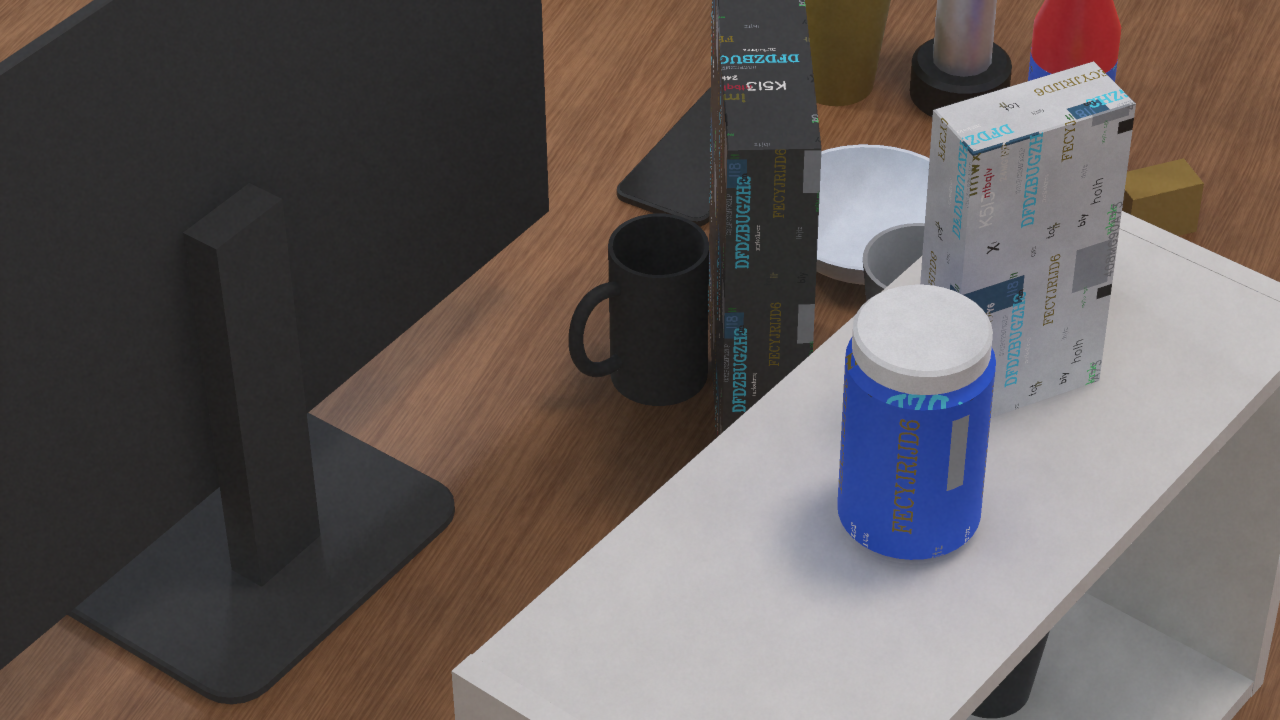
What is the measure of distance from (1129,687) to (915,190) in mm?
476

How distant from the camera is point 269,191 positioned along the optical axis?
168.8 centimetres

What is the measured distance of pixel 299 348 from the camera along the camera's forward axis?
1.78 metres

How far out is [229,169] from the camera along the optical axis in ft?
5.41

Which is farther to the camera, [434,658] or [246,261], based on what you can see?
[434,658]

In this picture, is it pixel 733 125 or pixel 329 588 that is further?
pixel 329 588

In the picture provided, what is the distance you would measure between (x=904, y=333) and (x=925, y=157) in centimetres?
73.3

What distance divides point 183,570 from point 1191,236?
2.456 feet

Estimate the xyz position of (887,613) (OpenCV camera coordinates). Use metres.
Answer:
(0.118, 0.121, 1.392)

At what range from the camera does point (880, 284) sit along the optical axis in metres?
1.87

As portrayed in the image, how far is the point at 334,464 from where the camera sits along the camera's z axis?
188.2 cm

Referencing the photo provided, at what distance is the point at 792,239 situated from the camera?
1700mm

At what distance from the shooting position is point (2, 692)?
5.750ft

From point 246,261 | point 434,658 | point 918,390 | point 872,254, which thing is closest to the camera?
point 918,390

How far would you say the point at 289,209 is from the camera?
1.71 m

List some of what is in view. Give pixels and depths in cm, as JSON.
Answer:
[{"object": "jar", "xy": [915, 422], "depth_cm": 135.0}]

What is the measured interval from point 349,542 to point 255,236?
0.857ft

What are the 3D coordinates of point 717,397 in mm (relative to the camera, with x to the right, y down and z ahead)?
(50, 24, 1876)
